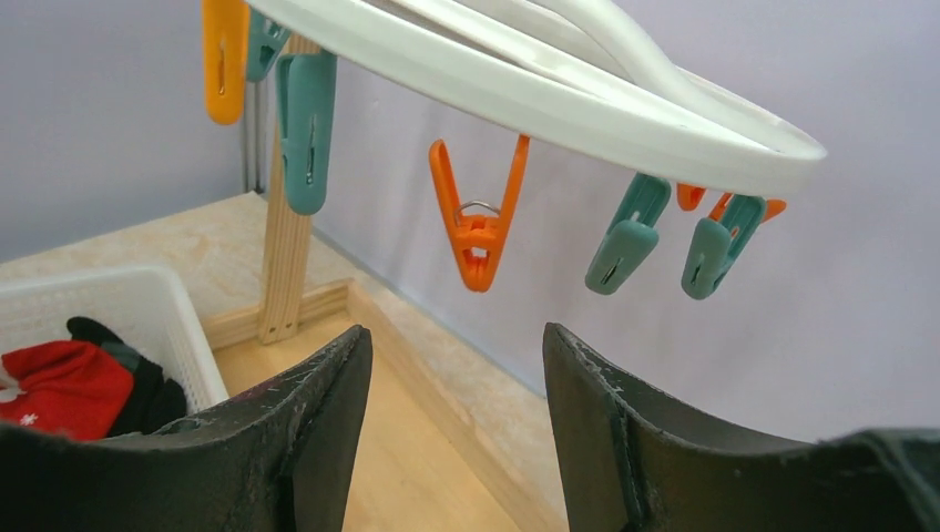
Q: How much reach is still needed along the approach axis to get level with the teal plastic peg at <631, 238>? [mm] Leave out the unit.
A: 39
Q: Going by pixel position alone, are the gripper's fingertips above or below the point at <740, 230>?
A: below
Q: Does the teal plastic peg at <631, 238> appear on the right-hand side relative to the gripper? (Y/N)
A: Y
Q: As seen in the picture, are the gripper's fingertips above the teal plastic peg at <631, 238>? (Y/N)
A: N
